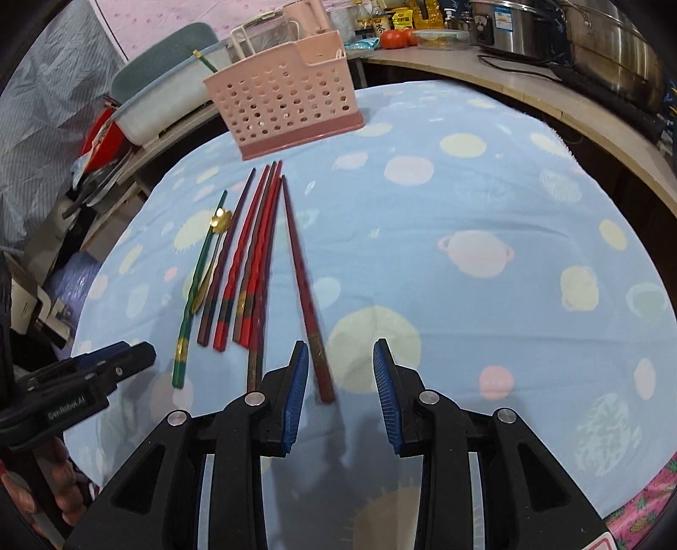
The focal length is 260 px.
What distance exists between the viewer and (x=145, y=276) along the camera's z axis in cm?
25.1

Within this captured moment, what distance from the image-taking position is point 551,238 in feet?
0.480

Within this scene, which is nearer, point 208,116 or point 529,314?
point 529,314

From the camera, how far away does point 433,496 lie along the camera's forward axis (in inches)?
1.63

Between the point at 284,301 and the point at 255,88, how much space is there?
10.92 inches

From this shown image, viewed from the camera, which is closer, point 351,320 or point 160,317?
point 351,320

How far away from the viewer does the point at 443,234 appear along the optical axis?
0.173 m

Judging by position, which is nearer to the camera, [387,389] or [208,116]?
[387,389]

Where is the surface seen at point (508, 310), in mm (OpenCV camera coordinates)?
(98, 15, 130)

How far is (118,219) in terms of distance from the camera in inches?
23.87

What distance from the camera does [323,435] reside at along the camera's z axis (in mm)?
120

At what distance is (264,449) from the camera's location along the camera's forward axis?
6.4cm

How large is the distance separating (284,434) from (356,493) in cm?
7.0

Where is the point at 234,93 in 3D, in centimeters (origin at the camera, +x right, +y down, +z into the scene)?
(-13.9, -25.1, 25.6)

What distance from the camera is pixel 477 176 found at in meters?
0.199

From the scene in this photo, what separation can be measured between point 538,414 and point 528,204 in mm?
162

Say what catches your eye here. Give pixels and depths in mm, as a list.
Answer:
- chopsticks (258, 254): 204 mm
- pink basket (282, 112): 283 mm

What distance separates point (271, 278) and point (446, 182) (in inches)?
6.56
